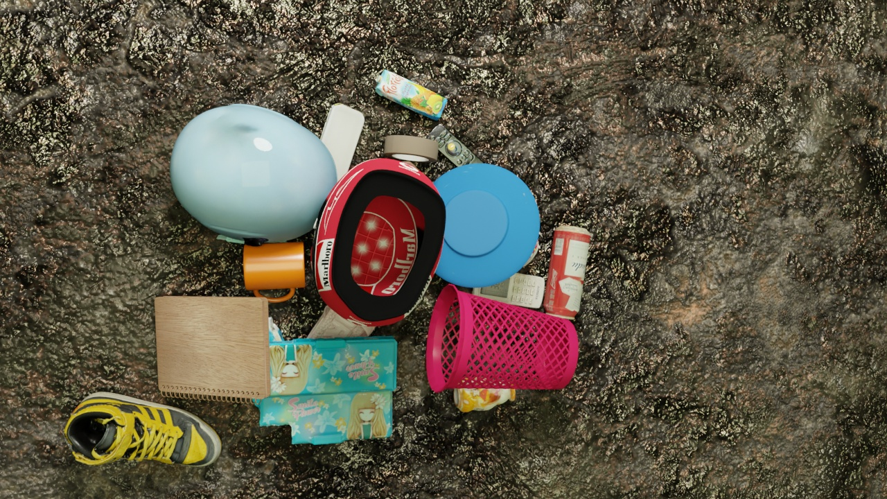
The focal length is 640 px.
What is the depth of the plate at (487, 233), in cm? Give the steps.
Opposite edges: (485, 163), (485, 286)
Actual size ≈ 21.6 cm
Size in the image = 286 − 163 = 123 px
Distance from the camera = focal length × actual size / size in the image = 640 × 21.6 / 123 = 112.4 cm
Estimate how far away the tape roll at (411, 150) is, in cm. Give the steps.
Opposite edges: (383, 145), (438, 152)
Actual size ≈ 9.5 cm
Size in the image = √((438 − 383)² + (152 − 145)²) = 55 px
Distance from the camera = focal length × actual size / size in the image = 640 × 9.5 / 55 = 110.5 cm
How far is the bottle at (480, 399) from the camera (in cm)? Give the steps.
Opposite edges: (453, 399), (514, 399)
Actual size ≈ 11.1 cm
Size in the image = 514 − 453 = 61 px
Distance from the camera = focal length × actual size / size in the image = 640 × 11.1 / 61 = 116.5 cm
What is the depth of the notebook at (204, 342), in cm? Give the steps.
Opposite edges: (156, 348), (269, 348)
Actual size ≈ 18.3 cm
Size in the image = 269 − 156 = 113 px
Distance from the camera = focal length × actual size / size in the image = 640 × 18.3 / 113 = 103.6 cm
